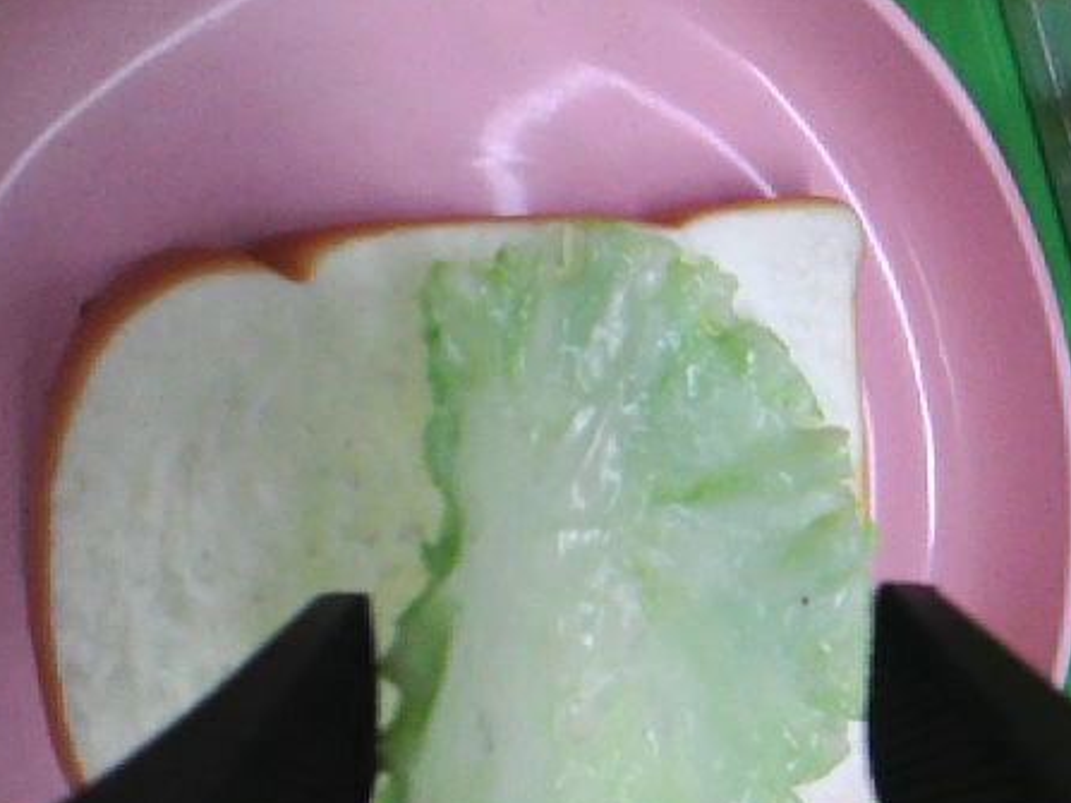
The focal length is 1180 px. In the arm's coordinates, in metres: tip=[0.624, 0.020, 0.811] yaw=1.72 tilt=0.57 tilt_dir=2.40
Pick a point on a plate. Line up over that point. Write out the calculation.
Plate: pixel (247, 37)
Going straight down, the gripper lands at: (453, 583)
Gap right in the image ≈ -0.024 m
Gap up in the image ≈ 0.076 m
Image right, in the arm's axes = (cos(yaw), sin(yaw)) = (cos(1.72), sin(1.72)) = (-0.149, 0.989)
Image up, in the arm's axes = (-sin(yaw), cos(yaw)) = (-0.989, -0.149)
Move = gap right × image right + gap up × image up = -0.024 × (-0.149, 0.989) + 0.076 × (-0.989, -0.149) = (-0.072, -0.035) m
Goal = tip + move = (0.624, 0.020) + (-0.072, -0.035) = (0.552, -0.015) m
Length of the move = √((-0.072)² + (-0.035)²) = 0.080 m
Lined up to begin with (within 0.02 m)? 0.080 ≥ 0.02, so no
